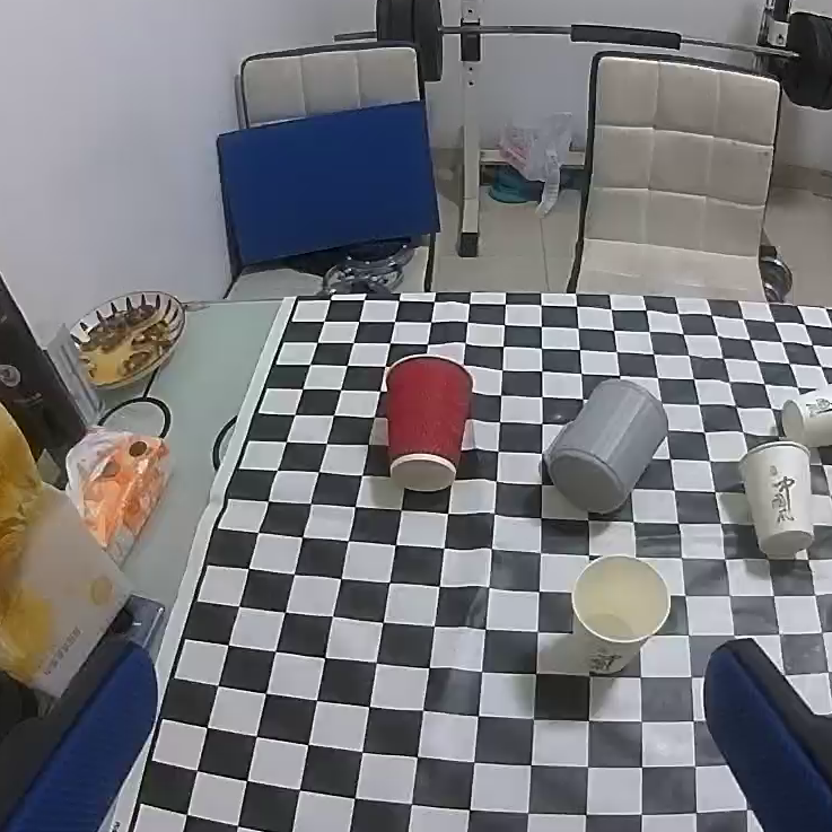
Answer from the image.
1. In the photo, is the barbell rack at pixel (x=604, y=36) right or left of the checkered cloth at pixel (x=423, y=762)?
Right
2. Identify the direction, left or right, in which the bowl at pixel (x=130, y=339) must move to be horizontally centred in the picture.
Right
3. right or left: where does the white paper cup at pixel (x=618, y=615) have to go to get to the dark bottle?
Left
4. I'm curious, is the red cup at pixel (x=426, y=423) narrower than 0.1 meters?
Yes
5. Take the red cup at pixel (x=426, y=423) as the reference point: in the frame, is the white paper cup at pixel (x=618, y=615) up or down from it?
Down
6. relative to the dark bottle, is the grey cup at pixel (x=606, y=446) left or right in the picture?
Right
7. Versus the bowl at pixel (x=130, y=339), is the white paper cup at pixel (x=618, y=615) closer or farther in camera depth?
Closer
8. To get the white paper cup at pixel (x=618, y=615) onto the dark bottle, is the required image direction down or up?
Up
